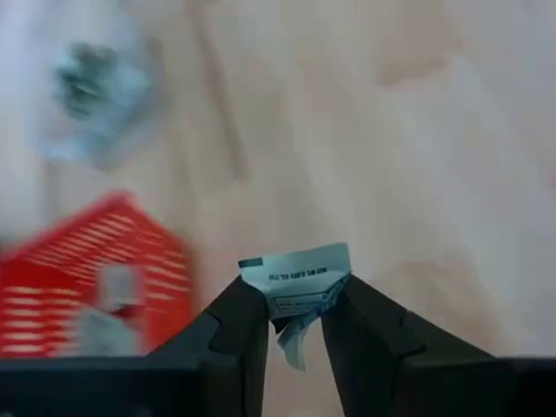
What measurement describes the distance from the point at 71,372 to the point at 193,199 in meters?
0.203

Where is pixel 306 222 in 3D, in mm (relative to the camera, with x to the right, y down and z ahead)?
(15, 7, 200)

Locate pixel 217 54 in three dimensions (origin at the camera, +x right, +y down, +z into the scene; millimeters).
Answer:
(-41, -105, 257)

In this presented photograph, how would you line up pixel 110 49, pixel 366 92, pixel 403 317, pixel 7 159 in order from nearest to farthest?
pixel 403 317
pixel 366 92
pixel 110 49
pixel 7 159

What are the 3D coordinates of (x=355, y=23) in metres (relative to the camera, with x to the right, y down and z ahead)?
(0.045, -0.107, 0.221)

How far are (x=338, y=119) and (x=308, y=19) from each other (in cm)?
7.4

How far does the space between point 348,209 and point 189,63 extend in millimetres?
159

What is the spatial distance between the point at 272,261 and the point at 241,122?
162 millimetres

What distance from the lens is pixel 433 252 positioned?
0.173 m

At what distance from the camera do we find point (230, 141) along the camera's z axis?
23.3 cm

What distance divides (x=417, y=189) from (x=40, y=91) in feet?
1.076

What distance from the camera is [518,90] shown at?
178 millimetres

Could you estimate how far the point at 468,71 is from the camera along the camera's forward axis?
189 mm

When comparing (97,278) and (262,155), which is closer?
(262,155)

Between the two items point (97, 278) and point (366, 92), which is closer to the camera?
point (366, 92)

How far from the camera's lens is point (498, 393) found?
3.7 centimetres

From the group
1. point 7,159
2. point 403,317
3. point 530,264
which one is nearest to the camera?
point 403,317

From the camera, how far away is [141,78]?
0.281 meters

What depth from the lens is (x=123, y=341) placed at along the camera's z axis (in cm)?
20.4

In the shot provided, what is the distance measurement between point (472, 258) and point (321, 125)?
0.332 feet

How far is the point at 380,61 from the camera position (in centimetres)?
20.9

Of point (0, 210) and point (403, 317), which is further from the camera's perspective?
point (0, 210)

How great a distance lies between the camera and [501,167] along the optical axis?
0.172 metres
